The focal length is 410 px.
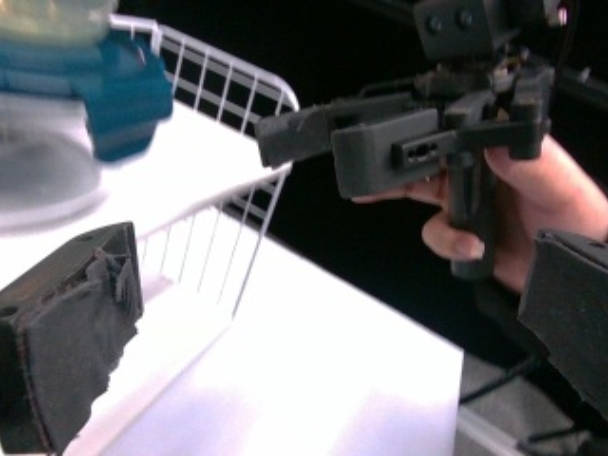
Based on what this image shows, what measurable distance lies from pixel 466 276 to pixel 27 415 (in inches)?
8.83

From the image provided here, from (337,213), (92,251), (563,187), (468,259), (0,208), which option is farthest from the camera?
(337,213)

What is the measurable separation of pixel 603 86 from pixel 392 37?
1.584ft

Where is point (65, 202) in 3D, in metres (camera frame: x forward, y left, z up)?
(0.187, 0.110, 0.012)

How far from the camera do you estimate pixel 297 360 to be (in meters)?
0.429

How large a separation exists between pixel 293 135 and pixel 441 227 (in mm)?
96

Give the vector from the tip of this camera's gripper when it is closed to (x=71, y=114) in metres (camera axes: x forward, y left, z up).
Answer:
(0.023, 0.084, 0.040)

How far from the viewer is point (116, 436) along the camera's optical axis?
11.53 inches

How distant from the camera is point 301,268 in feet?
1.879

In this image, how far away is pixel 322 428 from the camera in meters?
0.373

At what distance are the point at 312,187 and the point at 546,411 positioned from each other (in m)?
1.134

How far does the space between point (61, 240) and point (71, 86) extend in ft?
0.221

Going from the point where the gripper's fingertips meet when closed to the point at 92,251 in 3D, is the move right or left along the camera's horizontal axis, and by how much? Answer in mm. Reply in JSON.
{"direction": "left", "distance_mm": 47}

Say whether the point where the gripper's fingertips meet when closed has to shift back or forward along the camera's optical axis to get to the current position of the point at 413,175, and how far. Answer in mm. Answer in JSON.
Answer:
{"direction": "forward", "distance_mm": 51}

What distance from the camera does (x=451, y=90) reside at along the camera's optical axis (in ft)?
0.649

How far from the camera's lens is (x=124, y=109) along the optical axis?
0.149 m

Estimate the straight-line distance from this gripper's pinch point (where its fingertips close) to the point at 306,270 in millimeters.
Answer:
464

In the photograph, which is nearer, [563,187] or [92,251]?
[92,251]

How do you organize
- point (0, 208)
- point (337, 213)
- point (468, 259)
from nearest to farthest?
point (0, 208)
point (468, 259)
point (337, 213)

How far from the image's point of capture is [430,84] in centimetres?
20.9

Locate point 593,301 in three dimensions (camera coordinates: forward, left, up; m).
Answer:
(0.075, -0.052, -0.013)

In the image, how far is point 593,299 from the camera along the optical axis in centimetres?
7.5

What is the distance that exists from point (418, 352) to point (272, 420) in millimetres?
228

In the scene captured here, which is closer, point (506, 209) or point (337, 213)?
point (506, 209)

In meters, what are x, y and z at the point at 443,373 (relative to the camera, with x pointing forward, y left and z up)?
(0.496, -0.167, -0.174)

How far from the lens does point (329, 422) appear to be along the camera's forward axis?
38.1 cm
